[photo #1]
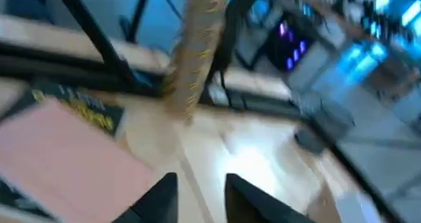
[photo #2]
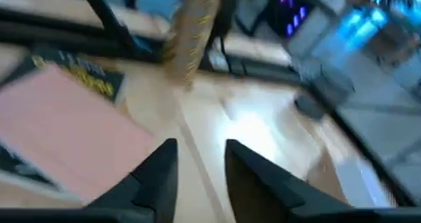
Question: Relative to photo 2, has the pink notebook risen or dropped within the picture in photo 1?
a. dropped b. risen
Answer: a.

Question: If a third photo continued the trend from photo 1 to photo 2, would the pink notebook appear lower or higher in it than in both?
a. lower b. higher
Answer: b.

